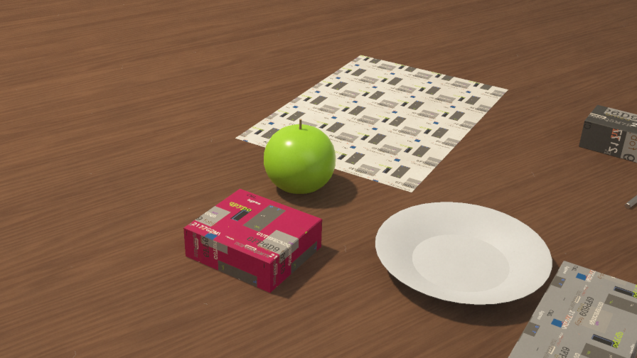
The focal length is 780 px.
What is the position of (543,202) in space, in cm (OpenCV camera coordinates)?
(21.7, 2.3, 75.4)

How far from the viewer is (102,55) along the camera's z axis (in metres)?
1.047

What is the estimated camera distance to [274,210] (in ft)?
2.203

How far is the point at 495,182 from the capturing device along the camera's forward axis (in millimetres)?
785

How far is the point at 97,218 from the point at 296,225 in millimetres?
190

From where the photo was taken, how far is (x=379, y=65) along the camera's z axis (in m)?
1.044

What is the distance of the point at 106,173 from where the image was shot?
0.778 m

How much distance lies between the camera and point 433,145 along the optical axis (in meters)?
0.850

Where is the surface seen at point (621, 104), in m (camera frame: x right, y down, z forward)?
(0.371, -0.091, 0.958)

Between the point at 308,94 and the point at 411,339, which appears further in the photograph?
the point at 308,94

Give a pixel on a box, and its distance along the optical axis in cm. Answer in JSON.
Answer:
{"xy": [253, 239], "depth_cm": 63.4}

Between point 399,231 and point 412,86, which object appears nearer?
point 399,231

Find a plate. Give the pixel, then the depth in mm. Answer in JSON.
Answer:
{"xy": [463, 253], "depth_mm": 671}

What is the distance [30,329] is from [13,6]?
78.2cm

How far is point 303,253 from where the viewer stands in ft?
2.140

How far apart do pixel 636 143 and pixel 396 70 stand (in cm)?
33.0

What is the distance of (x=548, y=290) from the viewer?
20.09 inches

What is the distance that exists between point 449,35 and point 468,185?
44.0 cm

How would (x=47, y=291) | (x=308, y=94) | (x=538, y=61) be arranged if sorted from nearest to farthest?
(x=47, y=291)
(x=308, y=94)
(x=538, y=61)
